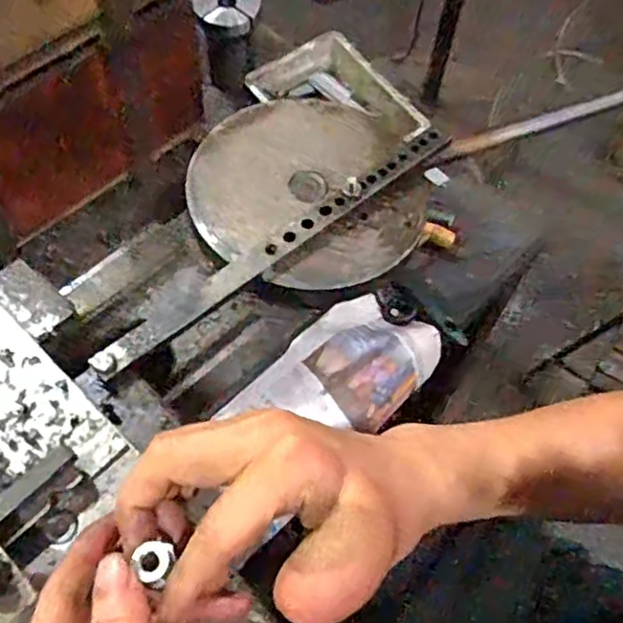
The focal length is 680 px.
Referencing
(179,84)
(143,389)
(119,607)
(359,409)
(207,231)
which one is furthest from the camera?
(179,84)

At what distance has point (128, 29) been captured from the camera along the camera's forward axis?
65.2 centimetres

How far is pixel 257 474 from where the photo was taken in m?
0.250

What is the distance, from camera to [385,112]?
0.749 meters

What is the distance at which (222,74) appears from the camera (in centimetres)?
74.6

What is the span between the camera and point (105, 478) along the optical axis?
0.367m

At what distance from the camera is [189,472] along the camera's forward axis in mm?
259

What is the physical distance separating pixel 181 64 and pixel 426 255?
31.1cm

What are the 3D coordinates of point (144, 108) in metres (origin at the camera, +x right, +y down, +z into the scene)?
(-0.169, -0.204, 0.701)

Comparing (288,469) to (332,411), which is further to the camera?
(332,411)

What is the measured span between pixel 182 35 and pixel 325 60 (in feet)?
0.564

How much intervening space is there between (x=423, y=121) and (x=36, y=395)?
498mm

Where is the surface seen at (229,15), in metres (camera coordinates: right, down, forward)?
(-0.086, -0.306, 0.730)

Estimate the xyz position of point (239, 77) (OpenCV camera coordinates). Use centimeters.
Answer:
(-7.8, -25.1, 75.4)

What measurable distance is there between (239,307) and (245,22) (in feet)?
1.191

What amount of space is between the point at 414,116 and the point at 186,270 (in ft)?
1.073

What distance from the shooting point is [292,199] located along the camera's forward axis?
0.545m

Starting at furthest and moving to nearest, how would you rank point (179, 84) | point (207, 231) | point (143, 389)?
1. point (179, 84)
2. point (207, 231)
3. point (143, 389)

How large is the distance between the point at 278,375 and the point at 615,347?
403 millimetres

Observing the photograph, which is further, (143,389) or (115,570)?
(143,389)

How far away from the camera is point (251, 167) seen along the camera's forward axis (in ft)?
1.834

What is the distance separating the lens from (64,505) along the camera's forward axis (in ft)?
1.173

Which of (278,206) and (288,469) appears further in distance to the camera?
(278,206)
